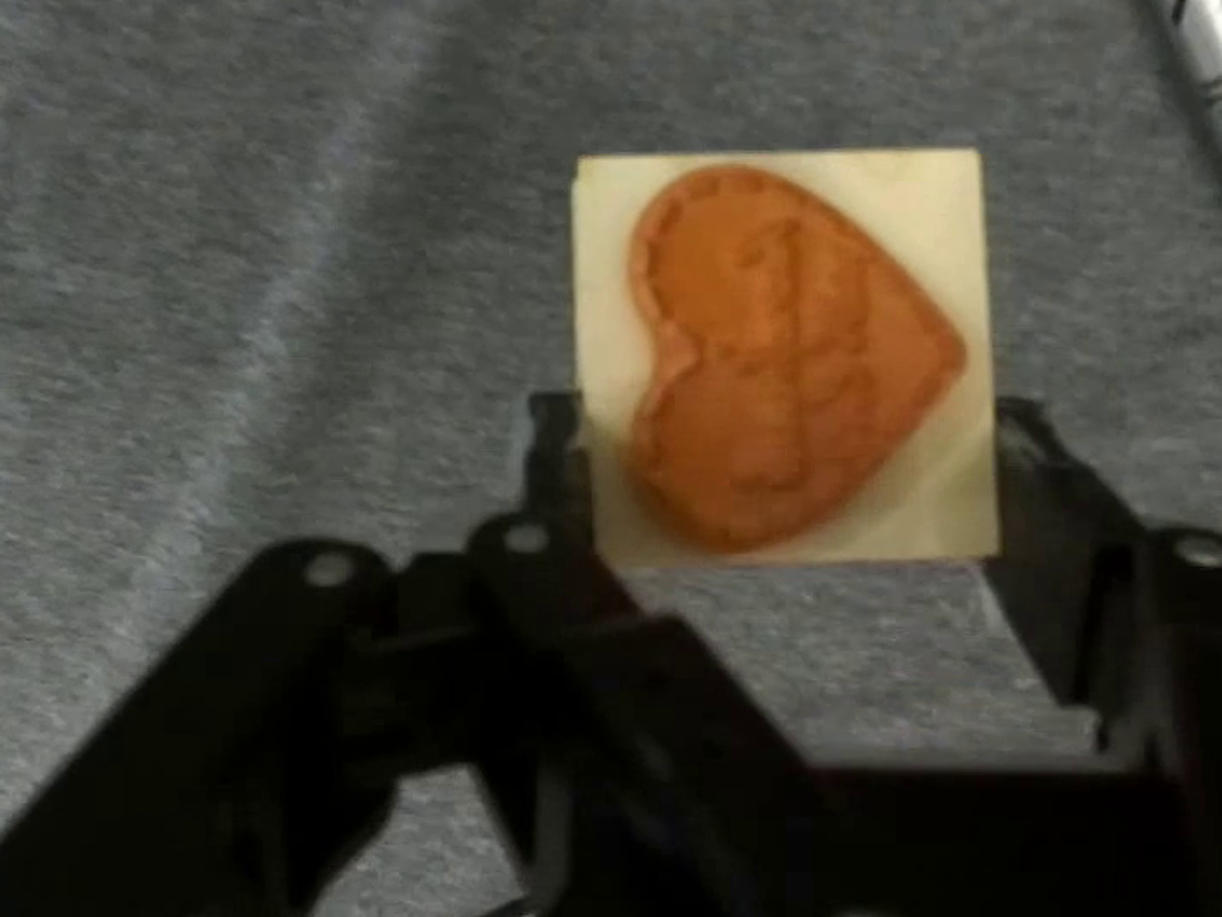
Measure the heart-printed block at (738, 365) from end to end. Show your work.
Real size ≈ 4.0 cm
Edges: (634, 480), (862, 230)
Apparent size = √((862 − 634)² + (480 − 230)²) = 338 px
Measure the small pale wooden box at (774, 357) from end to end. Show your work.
Real size ≈ 5.1 cm
Edges: (578, 363), (992, 352)
Apparent size = √((992 − 578)² + (363 − 352)²) = 414 px
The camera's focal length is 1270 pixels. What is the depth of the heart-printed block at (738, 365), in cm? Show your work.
Distance from the camera = focal length × real size ÷ apparent size = 1270 × 4.0 ÷ 338 = 15.0 cm
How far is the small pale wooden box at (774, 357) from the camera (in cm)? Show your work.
Distance from the camera = focal length × real size ÷ apparent size = 1270 × 5.1 ÷ 414 = 15.6 cm
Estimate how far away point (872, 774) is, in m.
0.10
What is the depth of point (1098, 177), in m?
0.24
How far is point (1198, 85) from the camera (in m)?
0.23
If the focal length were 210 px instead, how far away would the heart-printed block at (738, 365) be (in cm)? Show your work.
Distance from the camera = focal length × real size ÷ apparent size = 210 × 4.0 ÷ 338 = 2.5 cm
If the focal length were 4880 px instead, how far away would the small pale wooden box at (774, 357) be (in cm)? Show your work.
Distance from the camera = focal length × real size ÷ apparent size = 4880 × 5.1 ÷ 414 = 60.1 cm
